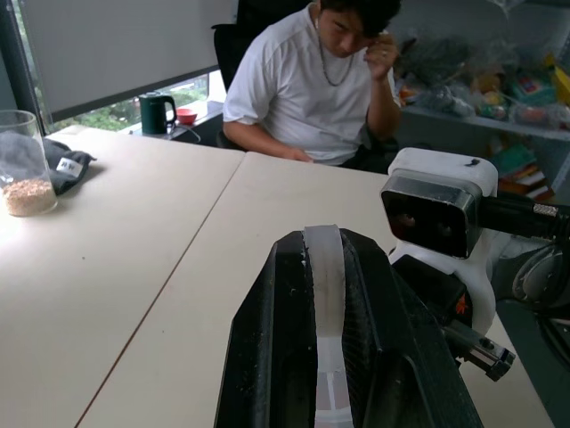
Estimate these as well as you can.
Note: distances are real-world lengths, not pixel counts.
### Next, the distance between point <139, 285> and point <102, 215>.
15.5 centimeters.

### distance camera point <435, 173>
15.9 centimeters.

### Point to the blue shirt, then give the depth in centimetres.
No blue shirt in this image.

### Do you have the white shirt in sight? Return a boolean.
True

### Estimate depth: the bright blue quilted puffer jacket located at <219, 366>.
Not visible.

